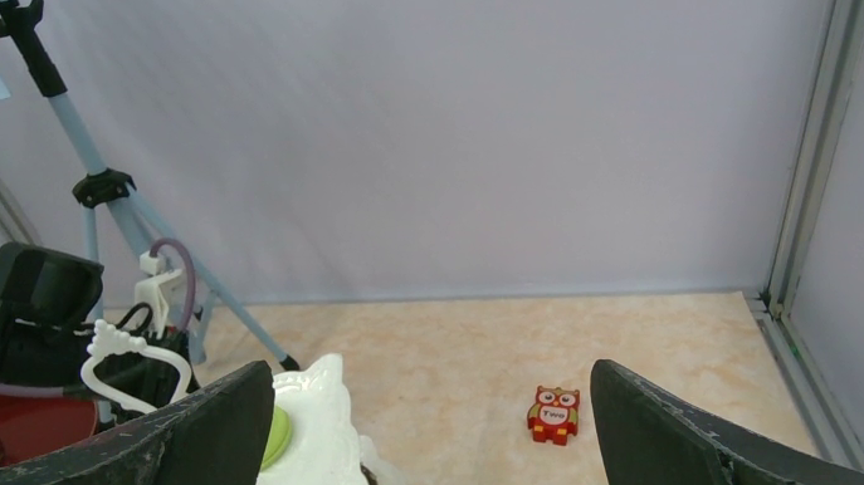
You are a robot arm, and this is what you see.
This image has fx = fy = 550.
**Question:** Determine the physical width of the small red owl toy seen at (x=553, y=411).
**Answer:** About 2.1 inches.

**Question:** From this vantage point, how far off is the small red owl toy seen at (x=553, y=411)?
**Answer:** About 23.6 inches.

